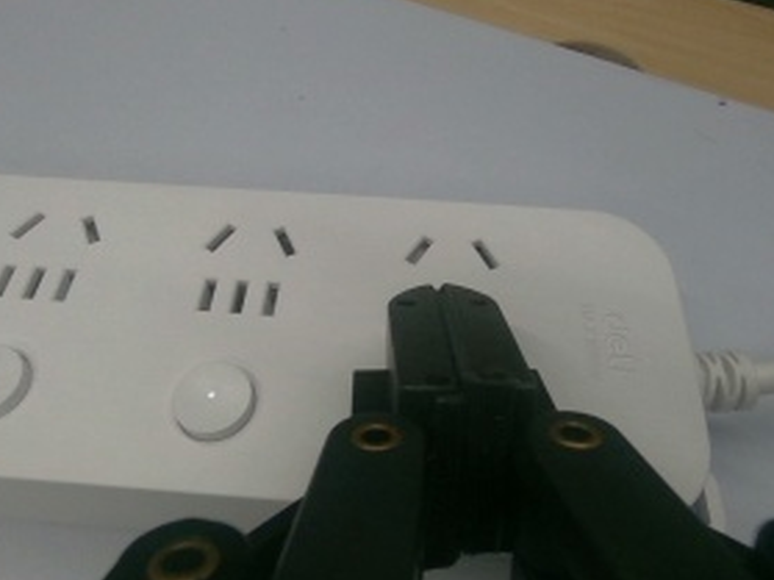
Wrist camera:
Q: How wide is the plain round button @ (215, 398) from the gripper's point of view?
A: 1.4 cm.
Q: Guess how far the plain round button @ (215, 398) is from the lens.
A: 10.6 cm.
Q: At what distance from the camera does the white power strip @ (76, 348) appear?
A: 11.2 cm.
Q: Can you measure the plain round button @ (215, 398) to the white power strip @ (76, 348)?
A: 2.9 cm.
